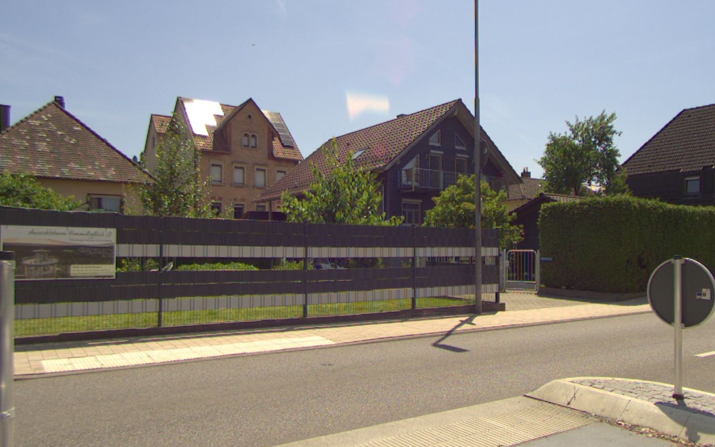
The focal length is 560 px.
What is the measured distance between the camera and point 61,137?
1141 inches

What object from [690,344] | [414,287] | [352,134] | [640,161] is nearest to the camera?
[690,344]

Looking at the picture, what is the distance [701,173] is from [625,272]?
2468cm

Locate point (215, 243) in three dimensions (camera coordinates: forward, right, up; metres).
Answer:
(9.01, -2.29, -0.31)

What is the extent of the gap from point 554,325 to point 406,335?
321 centimetres

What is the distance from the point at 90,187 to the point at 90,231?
74.5ft

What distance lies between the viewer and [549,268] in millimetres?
17099

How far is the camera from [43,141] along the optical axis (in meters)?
28.2

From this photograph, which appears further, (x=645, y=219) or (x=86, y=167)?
(x=86, y=167)

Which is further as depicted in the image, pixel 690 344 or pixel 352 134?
pixel 352 134

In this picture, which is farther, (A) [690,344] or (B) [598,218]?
(B) [598,218]

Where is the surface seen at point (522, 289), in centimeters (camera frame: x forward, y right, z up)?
(1714, 511, -197)

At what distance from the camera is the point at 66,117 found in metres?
30.0

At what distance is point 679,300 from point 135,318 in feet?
24.4

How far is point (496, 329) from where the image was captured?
9.57 metres

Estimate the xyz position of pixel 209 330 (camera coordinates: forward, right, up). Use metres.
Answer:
(8.54, -2.28, -1.58)

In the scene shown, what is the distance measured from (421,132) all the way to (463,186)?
8.64 meters

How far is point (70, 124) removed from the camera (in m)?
29.9

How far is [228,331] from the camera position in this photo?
27.8 feet

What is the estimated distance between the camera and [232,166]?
48.0m

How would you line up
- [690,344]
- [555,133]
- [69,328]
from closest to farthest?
[69,328], [690,344], [555,133]

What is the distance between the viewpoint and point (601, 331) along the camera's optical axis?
9621 millimetres

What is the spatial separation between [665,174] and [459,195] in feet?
76.7
